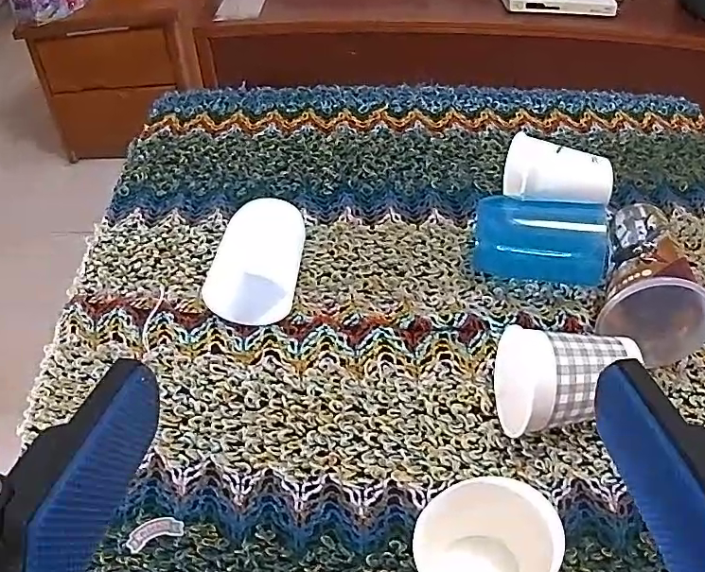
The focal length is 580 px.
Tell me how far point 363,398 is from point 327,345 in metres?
0.05

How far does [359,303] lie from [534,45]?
140.1cm

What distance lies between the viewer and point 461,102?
2.029 ft

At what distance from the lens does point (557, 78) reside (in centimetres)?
162.3

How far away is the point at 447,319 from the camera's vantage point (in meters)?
0.42

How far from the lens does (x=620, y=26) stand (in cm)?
150.9

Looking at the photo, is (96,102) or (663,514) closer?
(663,514)

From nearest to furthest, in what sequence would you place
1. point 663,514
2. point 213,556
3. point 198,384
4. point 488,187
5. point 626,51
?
point 663,514, point 213,556, point 198,384, point 488,187, point 626,51

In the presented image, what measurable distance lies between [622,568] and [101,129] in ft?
5.92

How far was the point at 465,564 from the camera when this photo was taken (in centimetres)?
31.1

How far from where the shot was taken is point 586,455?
35.6cm

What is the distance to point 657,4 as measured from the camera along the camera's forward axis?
1.63m

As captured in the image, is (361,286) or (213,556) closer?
(213,556)

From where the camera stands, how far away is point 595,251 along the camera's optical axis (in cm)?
41.3

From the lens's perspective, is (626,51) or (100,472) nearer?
(100,472)

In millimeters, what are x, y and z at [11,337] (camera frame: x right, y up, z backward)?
(-876, -155, -1336)

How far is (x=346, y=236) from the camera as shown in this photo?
492mm

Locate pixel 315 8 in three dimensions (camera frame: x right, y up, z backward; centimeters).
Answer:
(-11.4, 81.6, -160.0)

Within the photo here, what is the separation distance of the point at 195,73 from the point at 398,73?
0.61 metres

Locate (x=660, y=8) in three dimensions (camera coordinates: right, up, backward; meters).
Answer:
(1.036, 0.901, -1.604)

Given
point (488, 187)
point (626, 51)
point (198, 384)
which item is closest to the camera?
point (198, 384)

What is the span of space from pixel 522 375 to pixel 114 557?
278mm

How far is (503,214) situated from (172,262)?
27.3 centimetres
